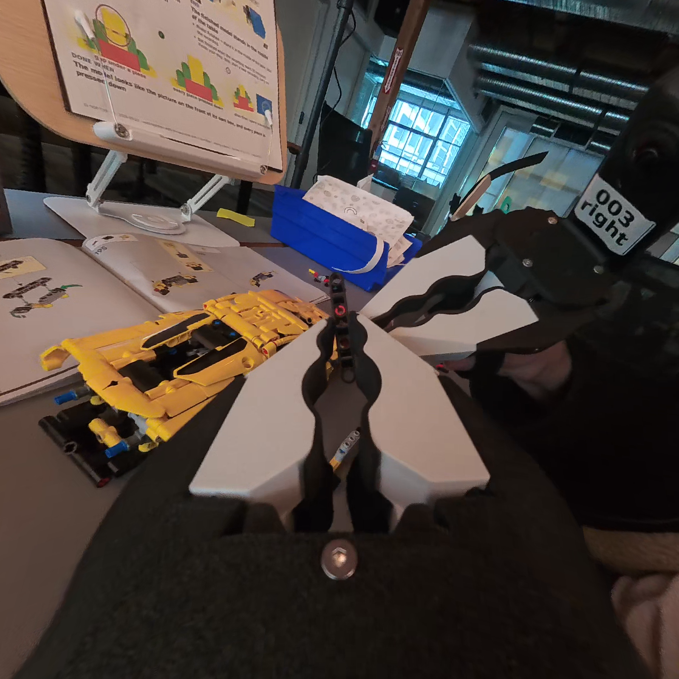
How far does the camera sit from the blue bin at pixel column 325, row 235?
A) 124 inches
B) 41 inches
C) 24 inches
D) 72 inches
C)
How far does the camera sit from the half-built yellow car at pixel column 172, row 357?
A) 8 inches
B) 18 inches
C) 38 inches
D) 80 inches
A)
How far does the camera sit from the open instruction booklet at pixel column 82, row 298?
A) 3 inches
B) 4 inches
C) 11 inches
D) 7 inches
C)
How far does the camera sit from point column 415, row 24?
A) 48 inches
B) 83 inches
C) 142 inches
C)
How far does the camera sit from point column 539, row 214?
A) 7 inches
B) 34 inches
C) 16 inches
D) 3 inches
A)
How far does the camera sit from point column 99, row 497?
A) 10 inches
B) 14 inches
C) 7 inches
C)
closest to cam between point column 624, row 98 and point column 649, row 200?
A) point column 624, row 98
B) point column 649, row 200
B)
